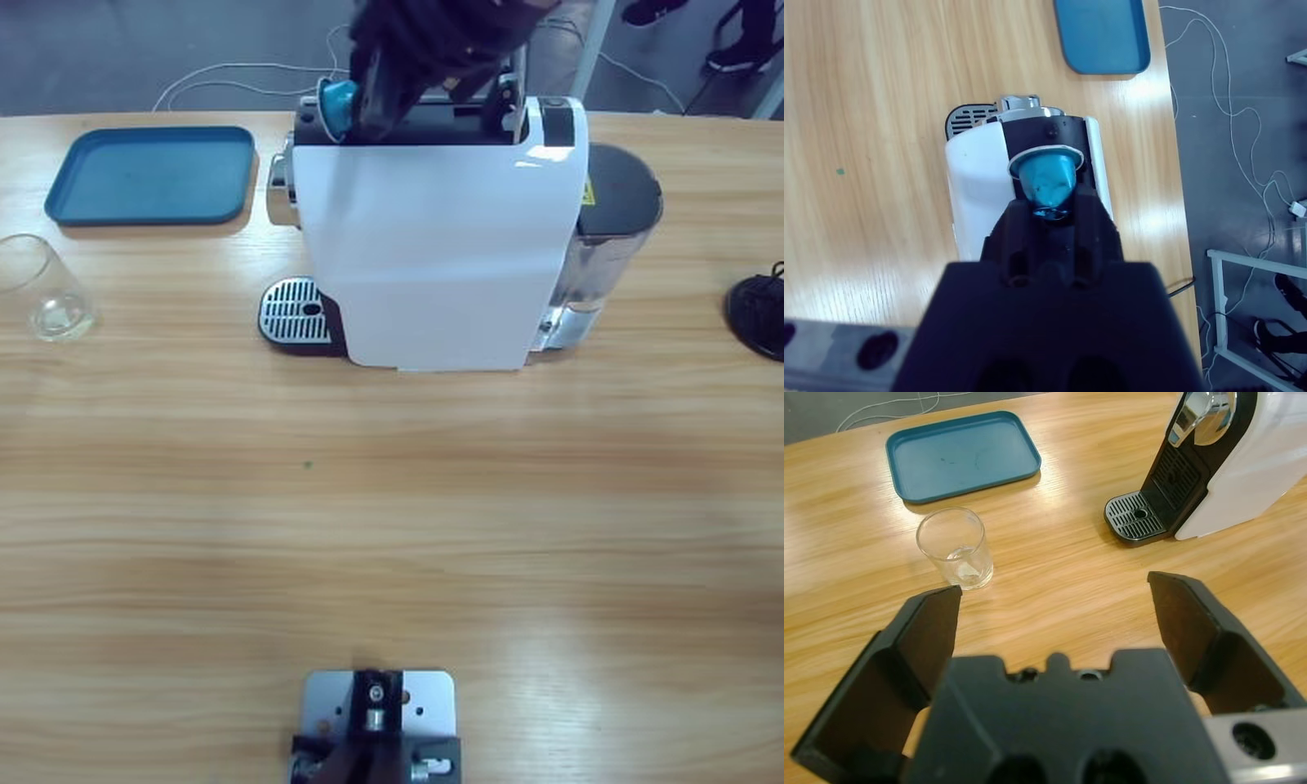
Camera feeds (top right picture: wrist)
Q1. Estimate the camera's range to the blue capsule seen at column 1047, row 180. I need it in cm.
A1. Somewhere near 10.4cm.

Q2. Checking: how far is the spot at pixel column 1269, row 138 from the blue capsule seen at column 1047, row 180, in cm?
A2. I'd say 257.9cm.

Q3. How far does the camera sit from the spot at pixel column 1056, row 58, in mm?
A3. Estimated at 362mm.

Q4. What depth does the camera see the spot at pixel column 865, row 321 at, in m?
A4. Its depth is about 0.275m.

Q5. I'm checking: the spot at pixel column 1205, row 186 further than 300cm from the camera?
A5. no

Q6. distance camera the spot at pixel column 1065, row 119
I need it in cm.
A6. I'd estimate 13.2cm.

